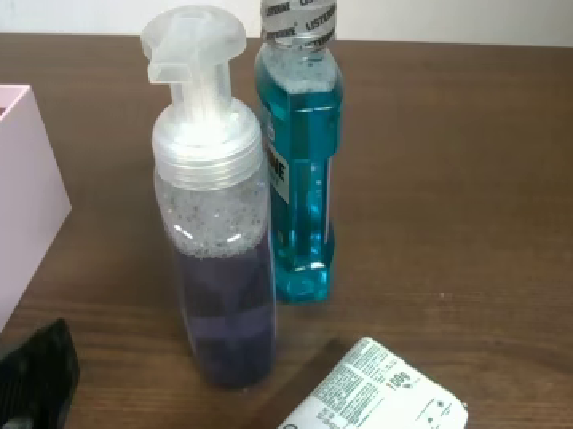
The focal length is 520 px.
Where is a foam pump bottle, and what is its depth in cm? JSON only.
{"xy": [208, 153], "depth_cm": 18.1}
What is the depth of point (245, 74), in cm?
52.0
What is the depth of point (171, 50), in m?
0.165
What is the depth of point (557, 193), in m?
0.375
